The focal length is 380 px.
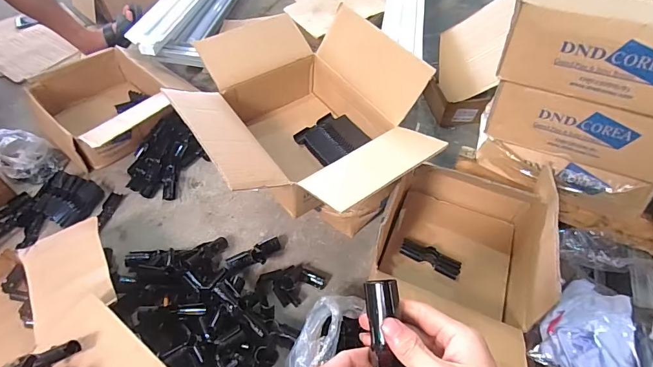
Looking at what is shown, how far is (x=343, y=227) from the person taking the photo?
0.918 meters

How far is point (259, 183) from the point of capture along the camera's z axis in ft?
2.151

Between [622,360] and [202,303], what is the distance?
0.755m

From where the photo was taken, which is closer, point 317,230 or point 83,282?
point 83,282

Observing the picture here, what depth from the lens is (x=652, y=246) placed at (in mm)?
830

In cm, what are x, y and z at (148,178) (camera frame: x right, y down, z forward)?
(-48.0, -1.5, 99.5)

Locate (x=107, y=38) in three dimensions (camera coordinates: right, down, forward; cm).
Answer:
(-73.9, -48.9, 123.3)

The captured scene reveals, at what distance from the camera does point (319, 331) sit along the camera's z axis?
69.2cm

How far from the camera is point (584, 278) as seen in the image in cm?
83.0

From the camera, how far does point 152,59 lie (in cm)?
115.7

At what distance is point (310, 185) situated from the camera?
27.24 inches

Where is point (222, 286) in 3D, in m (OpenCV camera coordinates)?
(-0.213, 0.209, 0.758)

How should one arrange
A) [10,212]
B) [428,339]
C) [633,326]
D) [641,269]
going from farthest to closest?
1. [10,212]
2. [641,269]
3. [633,326]
4. [428,339]

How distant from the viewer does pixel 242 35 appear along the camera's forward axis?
0.866 m

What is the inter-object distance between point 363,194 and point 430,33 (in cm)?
111.4

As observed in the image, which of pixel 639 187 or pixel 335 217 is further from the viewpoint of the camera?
pixel 335 217

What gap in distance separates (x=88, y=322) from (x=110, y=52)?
3.032ft

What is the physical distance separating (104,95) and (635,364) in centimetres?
151.0

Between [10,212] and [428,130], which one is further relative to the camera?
[428,130]

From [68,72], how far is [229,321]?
931mm

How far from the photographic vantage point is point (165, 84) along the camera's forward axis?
41.92 inches

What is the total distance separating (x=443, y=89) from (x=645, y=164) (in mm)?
577

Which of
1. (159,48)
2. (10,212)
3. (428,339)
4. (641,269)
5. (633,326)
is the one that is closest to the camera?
(428,339)
